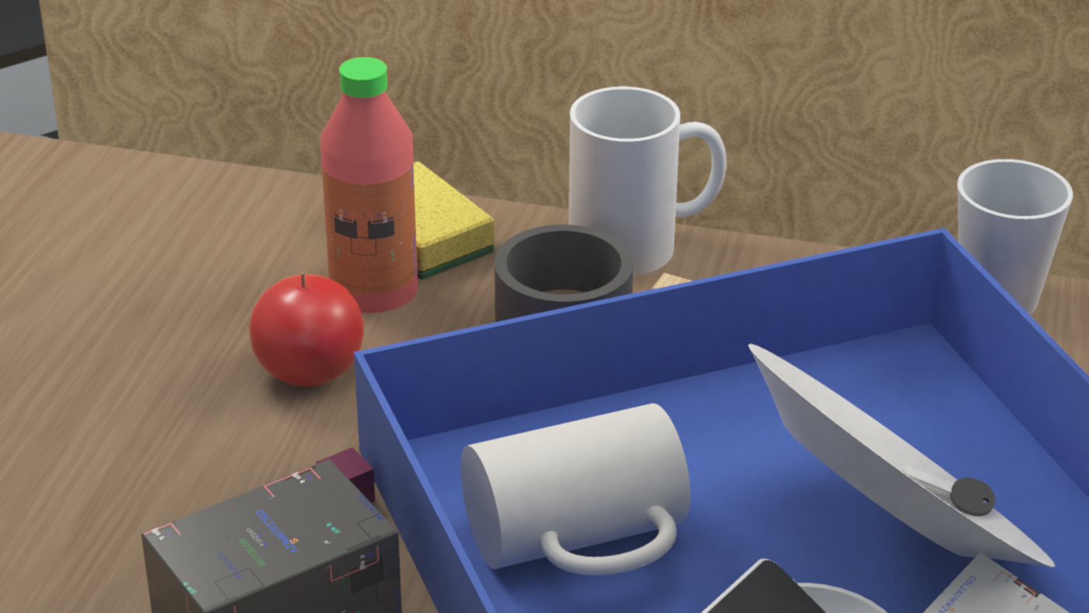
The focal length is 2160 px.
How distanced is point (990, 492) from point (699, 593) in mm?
186

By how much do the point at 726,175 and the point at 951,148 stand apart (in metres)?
0.19

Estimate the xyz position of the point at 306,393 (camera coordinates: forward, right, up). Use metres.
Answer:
(1.378, -0.152, -0.055)

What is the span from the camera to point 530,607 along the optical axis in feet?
3.97

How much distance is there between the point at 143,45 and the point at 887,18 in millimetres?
653

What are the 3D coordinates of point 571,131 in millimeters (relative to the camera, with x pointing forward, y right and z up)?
(1458, 18, 118)

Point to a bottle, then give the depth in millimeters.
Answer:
(369,192), 1398 millimeters

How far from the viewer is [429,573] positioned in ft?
3.97

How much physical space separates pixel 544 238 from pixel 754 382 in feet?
0.58

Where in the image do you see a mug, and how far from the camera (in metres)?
(634, 169), 1.441 metres

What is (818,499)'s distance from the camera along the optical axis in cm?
128.9

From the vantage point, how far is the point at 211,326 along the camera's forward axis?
143.8cm

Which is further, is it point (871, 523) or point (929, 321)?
point (929, 321)

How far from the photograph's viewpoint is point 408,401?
4.321ft

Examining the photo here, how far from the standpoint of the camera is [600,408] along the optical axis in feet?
4.47

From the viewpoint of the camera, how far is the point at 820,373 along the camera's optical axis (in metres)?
1.39

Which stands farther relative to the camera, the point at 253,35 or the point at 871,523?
the point at 253,35

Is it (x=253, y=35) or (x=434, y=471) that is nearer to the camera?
(x=434, y=471)

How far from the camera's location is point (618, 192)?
1451 mm
